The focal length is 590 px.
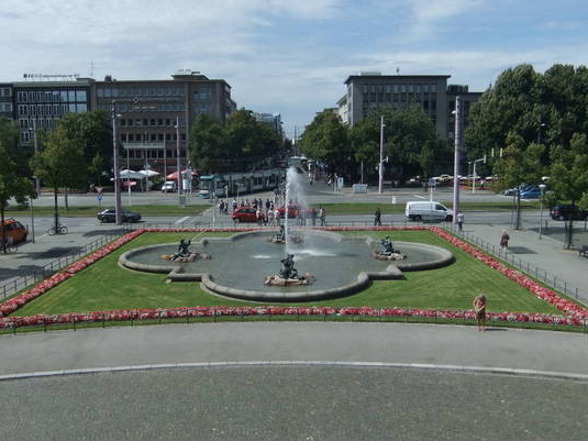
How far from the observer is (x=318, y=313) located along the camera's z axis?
21.9m

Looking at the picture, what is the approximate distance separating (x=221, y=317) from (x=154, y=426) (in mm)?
8410

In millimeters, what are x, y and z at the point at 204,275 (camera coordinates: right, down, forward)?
(-4160, 2569, 27391)

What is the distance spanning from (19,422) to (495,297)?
1871cm

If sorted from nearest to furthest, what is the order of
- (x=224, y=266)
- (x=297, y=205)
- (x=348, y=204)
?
(x=224, y=266) → (x=297, y=205) → (x=348, y=204)

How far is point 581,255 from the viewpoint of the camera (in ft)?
113

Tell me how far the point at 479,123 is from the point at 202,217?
4210 centimetres

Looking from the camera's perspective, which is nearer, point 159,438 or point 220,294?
point 159,438

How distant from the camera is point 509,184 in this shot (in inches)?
1815

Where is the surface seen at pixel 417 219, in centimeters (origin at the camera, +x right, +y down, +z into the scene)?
(1072, -9, 5097)

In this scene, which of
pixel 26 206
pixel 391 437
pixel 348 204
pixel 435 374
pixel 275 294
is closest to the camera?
pixel 391 437

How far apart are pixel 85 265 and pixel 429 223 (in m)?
28.7

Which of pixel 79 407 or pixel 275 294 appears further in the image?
pixel 275 294

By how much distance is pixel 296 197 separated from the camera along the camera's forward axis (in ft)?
227

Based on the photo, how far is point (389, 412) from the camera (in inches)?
557

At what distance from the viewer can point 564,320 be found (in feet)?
68.0

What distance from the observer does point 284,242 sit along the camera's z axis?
38.1 meters

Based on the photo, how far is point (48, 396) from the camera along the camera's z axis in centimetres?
1539

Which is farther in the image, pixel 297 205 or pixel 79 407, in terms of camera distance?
pixel 297 205

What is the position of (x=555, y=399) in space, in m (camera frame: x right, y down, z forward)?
(6.67, 4.57, 14.95)

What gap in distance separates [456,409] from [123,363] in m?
9.64

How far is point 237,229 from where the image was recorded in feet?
144

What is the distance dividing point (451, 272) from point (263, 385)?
16.6m
